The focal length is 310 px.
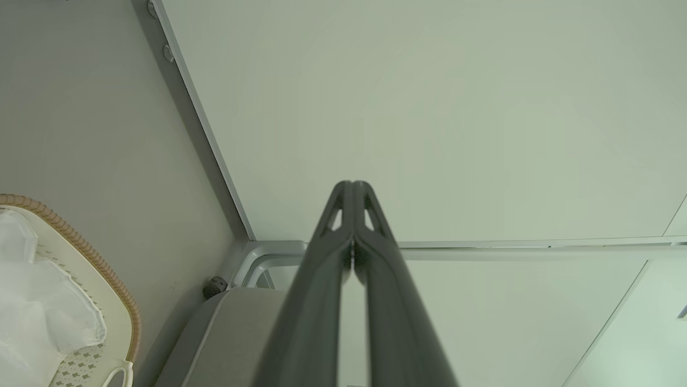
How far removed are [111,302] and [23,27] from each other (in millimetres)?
409

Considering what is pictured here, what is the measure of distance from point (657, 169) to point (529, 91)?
1.222ft

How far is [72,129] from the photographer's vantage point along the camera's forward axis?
0.48 meters

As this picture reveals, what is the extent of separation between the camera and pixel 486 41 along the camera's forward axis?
540mm

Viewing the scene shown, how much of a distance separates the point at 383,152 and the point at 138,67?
1.816ft

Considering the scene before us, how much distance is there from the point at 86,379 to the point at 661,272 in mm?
1330

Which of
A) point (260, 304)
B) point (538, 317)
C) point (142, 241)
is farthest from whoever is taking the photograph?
point (538, 317)

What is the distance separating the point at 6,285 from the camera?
1.148ft

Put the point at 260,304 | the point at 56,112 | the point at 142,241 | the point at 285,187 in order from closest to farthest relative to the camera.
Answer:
the point at 56,112, the point at 142,241, the point at 260,304, the point at 285,187

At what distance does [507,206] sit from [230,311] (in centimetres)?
70.3

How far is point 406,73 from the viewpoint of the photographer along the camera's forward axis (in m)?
0.60

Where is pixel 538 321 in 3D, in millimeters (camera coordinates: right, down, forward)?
(661, 435, 1060)

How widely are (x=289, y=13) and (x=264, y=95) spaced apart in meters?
0.18

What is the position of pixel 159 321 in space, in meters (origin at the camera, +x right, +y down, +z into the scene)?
(-0.397, 0.276, 0.676)

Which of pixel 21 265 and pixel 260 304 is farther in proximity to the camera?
pixel 260 304

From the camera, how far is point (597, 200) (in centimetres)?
73.1

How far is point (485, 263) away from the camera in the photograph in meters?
0.91

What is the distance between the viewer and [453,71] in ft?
1.91

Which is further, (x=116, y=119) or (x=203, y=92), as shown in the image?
(x=203, y=92)

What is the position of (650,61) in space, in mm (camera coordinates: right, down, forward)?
(556, -236, 518)

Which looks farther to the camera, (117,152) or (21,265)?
(117,152)

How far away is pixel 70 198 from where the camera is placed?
484mm

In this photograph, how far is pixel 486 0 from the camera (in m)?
0.50
